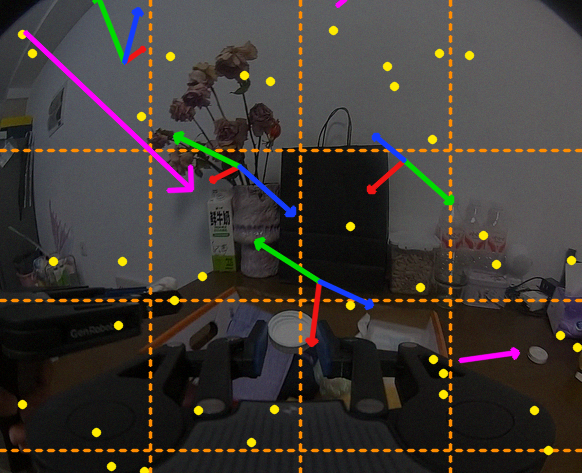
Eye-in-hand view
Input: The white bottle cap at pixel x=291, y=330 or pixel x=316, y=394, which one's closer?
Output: The white bottle cap at pixel x=291, y=330.
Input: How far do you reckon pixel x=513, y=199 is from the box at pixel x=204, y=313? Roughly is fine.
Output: 74cm.
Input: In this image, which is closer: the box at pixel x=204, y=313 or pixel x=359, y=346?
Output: Pixel x=359, y=346.
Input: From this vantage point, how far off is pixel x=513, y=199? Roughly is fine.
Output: 50cm.
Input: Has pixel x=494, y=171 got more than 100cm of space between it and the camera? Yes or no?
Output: No.
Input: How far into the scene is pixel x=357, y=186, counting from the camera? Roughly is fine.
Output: 55cm.
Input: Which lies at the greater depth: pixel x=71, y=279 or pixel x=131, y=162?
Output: Pixel x=71, y=279.
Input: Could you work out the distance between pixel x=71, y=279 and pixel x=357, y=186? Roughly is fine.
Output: 180cm.
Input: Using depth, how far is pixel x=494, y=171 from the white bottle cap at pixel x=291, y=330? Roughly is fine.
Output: 67cm.
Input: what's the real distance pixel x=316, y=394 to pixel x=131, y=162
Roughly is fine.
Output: 113cm.
